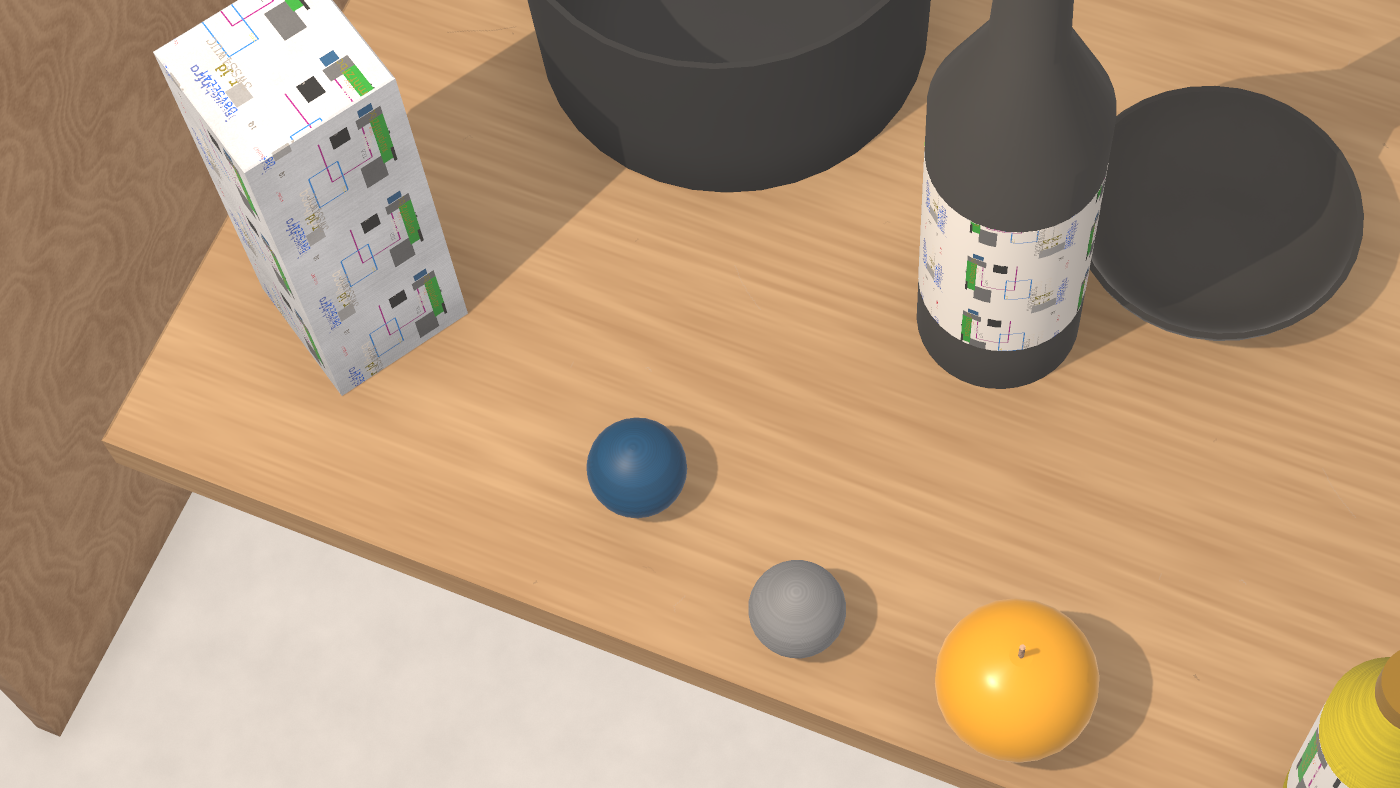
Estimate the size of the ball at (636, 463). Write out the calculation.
Actual size ≈ 4.4 cm
Edges: (636, 418), (636, 517)
Apparent size = 517 - 418 = 99 px
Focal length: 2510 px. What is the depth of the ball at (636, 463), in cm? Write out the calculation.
Depth = focal length × actual size / apparent size = 2510 × 4.4 / 99 = 111.6 cm
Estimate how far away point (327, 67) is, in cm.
100.6
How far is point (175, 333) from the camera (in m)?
1.196
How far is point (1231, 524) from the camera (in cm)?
112.5
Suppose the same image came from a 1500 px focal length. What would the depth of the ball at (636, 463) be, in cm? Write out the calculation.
Depth = focal length × actual size / apparent size = 1500 × 4.4 / 99 = 66.7 cm
